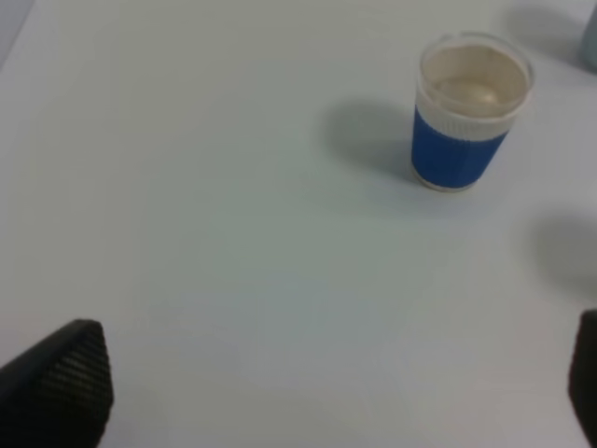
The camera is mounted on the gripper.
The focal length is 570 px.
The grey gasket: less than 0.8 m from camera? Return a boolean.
Not found
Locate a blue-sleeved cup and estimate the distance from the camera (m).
(x=465, y=112), 0.346 m
